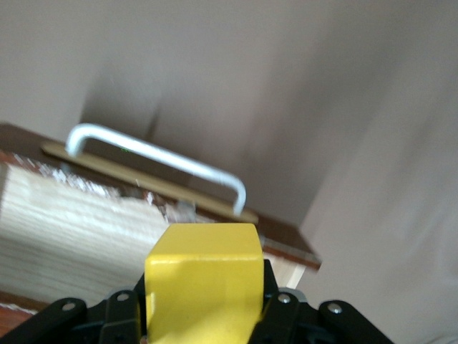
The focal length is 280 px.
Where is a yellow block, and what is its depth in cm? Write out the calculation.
Pixel: (204, 269)
Endpoints: (145, 283), (262, 283)
Size in the image = 262 - 145 = 117 px
Physical size ~ 5.0 cm
Depth = focal length * physical size / size in the image = 280 * 5.0 / 117 = 12.0 cm
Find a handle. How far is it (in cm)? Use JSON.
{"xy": [83, 132], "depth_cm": 24.4}
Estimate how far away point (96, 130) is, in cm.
24.7
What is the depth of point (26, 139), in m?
0.25
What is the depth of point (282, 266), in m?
0.28
